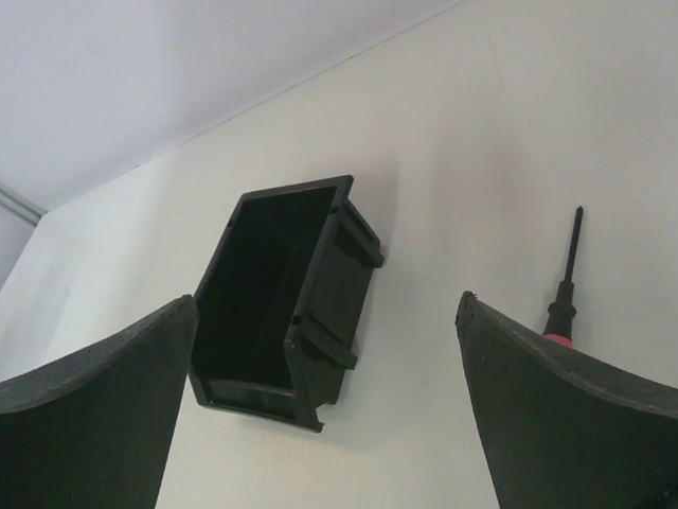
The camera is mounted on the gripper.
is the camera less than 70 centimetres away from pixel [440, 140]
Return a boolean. true
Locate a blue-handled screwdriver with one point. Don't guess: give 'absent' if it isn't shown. absent
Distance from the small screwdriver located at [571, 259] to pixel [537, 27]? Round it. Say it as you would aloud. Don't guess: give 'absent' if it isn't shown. twenty-six centimetres
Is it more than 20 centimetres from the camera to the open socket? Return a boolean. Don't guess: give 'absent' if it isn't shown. absent
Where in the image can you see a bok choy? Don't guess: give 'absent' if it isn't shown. absent
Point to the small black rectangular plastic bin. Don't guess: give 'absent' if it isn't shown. [335, 286]
